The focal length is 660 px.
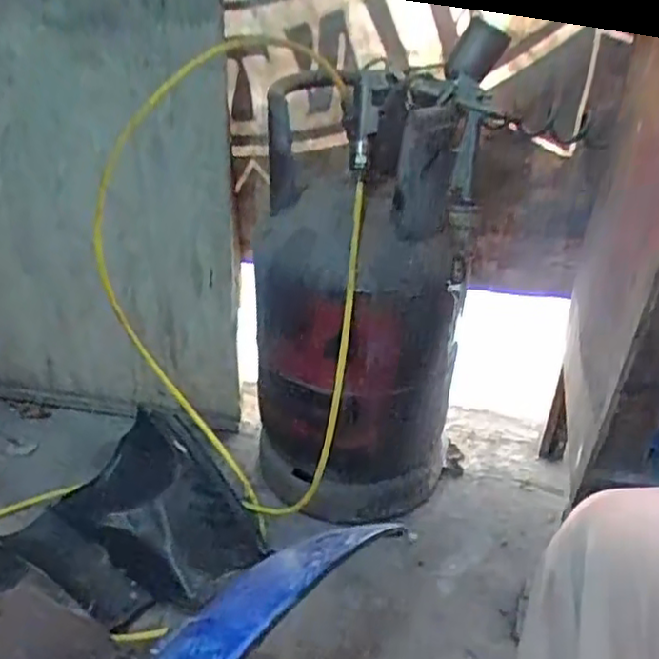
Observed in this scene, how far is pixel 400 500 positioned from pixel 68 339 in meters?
0.65

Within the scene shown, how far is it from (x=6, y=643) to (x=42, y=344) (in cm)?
62.6

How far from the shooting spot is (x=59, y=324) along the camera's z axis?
3.835ft

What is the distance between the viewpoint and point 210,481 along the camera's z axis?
3.165 ft

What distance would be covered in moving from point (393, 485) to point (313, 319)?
0.28m

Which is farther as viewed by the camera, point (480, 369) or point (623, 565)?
point (480, 369)

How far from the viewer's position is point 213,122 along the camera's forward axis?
0.98 m

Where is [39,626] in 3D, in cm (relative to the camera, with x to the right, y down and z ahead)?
(-31.0, 31.7, 70.7)

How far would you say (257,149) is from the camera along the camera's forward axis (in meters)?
1.03

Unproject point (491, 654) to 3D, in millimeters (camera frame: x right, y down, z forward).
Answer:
(200, 400, 814)

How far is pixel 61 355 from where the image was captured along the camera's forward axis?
119.5 cm

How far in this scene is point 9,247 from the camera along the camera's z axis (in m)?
1.13

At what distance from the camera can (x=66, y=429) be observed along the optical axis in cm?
116.3

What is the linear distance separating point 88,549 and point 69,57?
67.6 cm

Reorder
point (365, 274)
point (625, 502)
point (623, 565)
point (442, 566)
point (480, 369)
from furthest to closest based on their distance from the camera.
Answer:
point (480, 369)
point (442, 566)
point (365, 274)
point (625, 502)
point (623, 565)

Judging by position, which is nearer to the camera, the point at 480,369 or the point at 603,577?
the point at 603,577

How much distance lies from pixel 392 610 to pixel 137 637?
0.32 metres

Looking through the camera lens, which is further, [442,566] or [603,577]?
[442,566]

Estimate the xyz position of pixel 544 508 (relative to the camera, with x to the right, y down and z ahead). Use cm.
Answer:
(32.8, 27.3, 101.1)

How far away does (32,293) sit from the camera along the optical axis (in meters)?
1.16

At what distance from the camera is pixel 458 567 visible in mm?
912

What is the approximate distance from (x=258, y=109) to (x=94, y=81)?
0.825 feet

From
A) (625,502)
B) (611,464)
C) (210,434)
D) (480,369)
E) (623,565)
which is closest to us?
(623,565)
